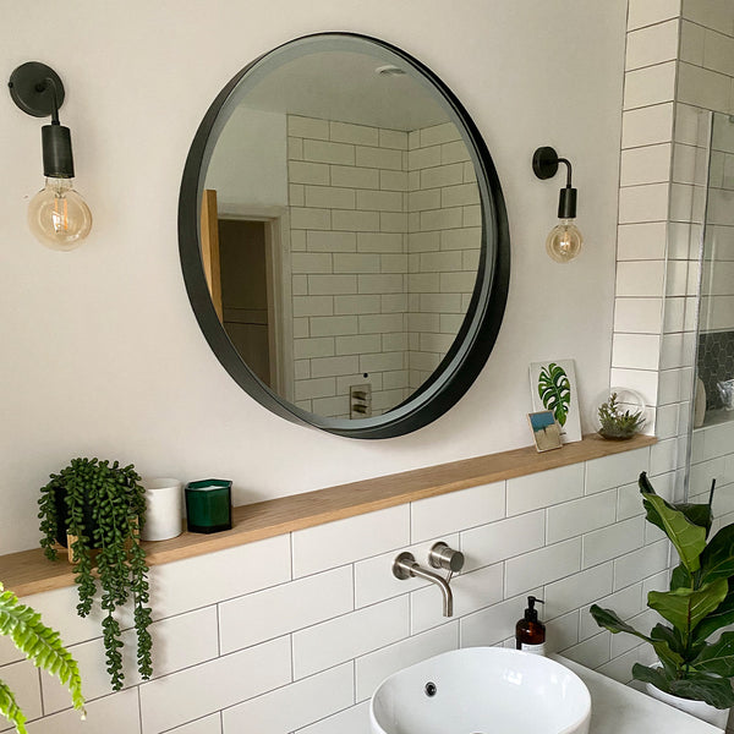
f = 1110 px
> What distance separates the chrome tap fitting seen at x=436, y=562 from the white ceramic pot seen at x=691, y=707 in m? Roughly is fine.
0.7
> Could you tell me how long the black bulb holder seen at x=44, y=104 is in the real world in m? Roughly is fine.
0.2
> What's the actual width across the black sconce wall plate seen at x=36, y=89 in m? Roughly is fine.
0.1
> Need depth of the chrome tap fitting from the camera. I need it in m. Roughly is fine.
2.2
